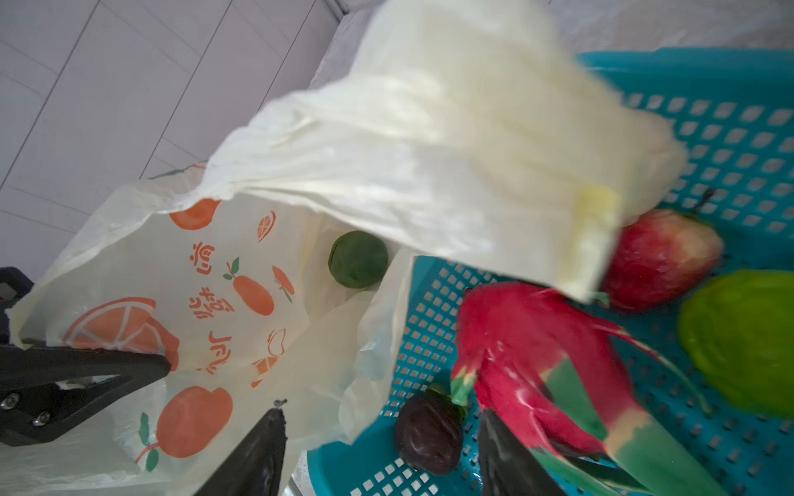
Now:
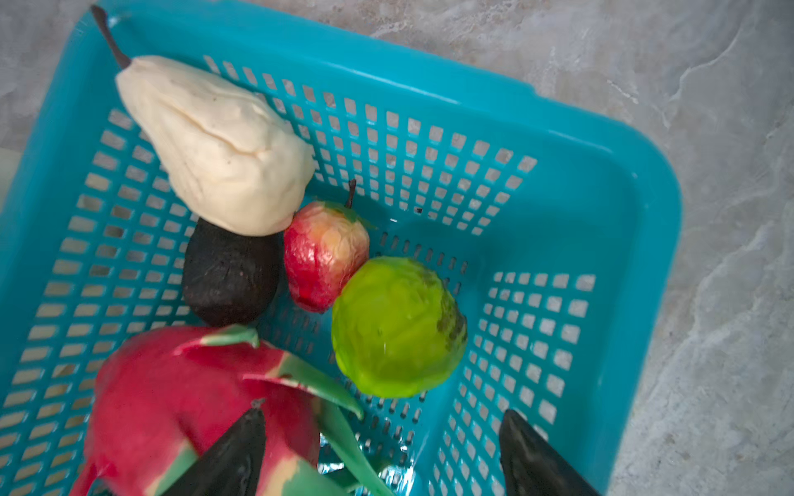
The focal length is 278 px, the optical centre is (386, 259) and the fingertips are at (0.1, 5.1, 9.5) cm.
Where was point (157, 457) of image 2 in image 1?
[544, 357]
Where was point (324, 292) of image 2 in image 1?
[657, 289]
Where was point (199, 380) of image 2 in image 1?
[561, 318]
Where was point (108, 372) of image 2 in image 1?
[481, 296]
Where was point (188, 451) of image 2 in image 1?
[568, 359]
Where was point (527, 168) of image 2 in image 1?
out of view
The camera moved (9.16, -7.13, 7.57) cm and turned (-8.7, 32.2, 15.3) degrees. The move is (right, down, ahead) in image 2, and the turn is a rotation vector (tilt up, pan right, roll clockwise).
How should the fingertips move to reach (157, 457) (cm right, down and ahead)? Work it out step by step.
Match in image 1: (544, 357)
Lens distortion: small
Corrected for the turn = (544, 357) rotated by (8.7, -32.2, -15.3) degrees = (384, 283)
Disparity in x = 384 − 157 = 227 px
Pixels from centre = 384 − 386 = -2 px
Depth = (focal length × move right − pixels from centre × move ahead) ÷ disparity = (278 × 9.16 − (-2) × 7.57) ÷ 227 = (2546.48 − (-15.14)) ÷ 227 = 2561.62 ÷ 227 = 11.3 cm
Right of the camera ≈ -9.3 cm
Down from the camera ≈ 7.5 cm
From the fingertips = (right, down, depth) − fingertips = (-9.3, 7.5, 11.3) − (0.1, 5.1, 9.5) = (-9.4, 2.4, 1.8) cm
Would the fingertips close on that exact spot? no
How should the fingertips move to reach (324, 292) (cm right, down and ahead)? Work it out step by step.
Match in image 1: (657, 289)
Lens distortion: small
Corrected for the turn = (657, 289) rotated by (8.7, -32.2, -15.3) degrees = (442, 208)
Disparity in x = 442 − 324 = 118 px
Pixels from centre = 442 − 386 = 56 px
Depth = (focal length × move right − pixels from centre × move ahead) ÷ disparity = (278 × 9.16 − 56 × 7.57) ÷ 118 = (2546.48 − 423.92) ÷ 118 = 2122.56 ÷ 118 = 18.0 cm
Right of the camera ≈ -4.0 cm
Down from the camera ≈ 2.0 cm
From the fingertips = (right, down, depth) − fingertips = (-4.0, 2.0, 18.0) − (0.1, 5.1, 9.5) = (-4.1, -3.1, 8.5) cm
Would the fingertips close on that exact spot? no
